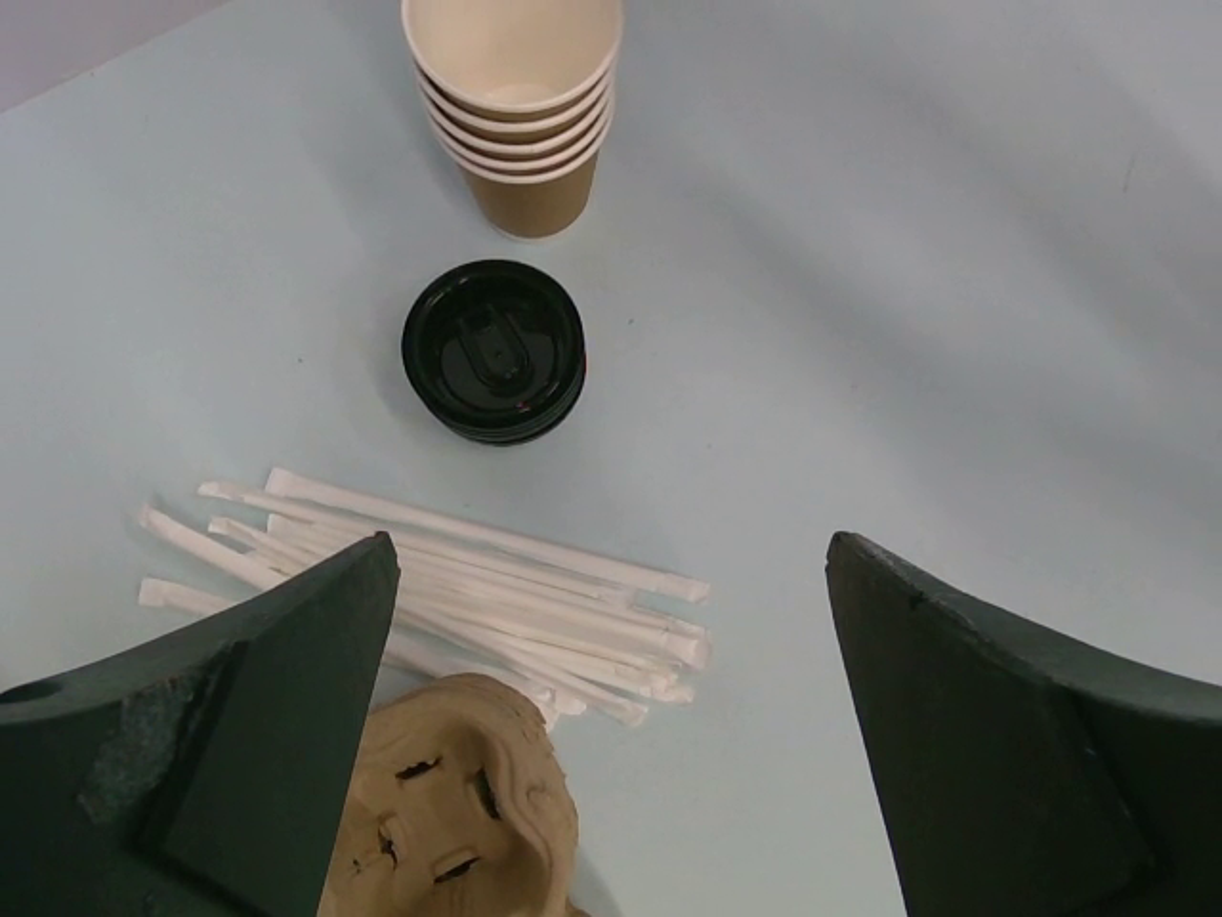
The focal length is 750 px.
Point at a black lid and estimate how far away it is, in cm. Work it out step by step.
Position in the image: (493, 342)
Edges: (493, 260), (493, 444)
Apparent size = 444 - 260 = 184 px
True size ≈ 9.4 cm
Depth = focal length · true size / apparent size = 750 · 9.4 / 184 = 38.3 cm
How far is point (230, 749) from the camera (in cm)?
8.7
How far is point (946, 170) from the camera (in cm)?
44.6
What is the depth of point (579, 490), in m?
0.403
